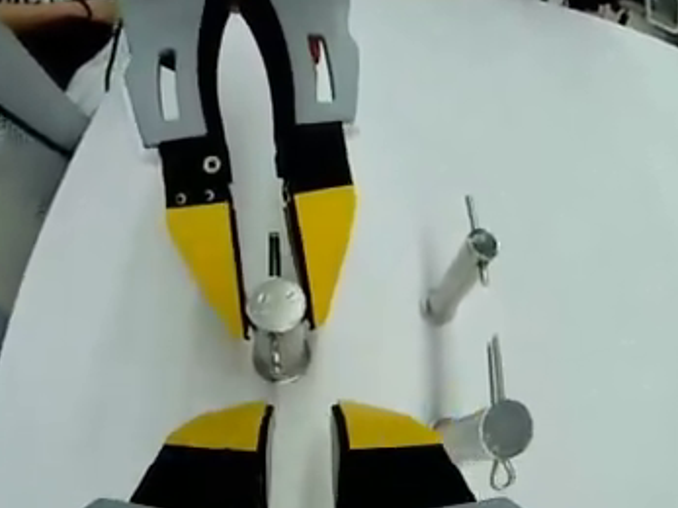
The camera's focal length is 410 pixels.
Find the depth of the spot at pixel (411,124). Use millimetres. 272 millimetres
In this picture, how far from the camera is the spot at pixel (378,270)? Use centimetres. 21 centimetres
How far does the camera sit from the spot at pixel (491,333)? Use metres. 0.20 metres
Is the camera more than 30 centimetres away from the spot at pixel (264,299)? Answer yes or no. no
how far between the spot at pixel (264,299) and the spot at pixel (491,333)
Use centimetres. 13 centimetres
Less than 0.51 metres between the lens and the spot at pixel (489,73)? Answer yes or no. yes
